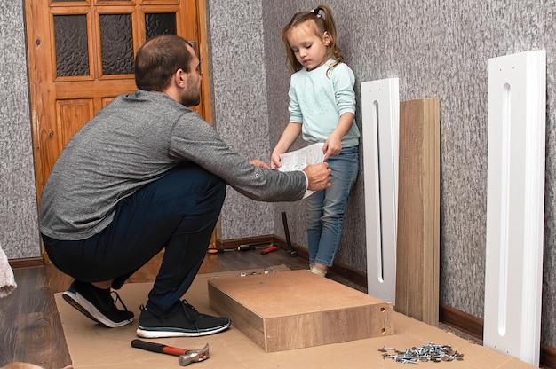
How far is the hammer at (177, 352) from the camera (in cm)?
205.1
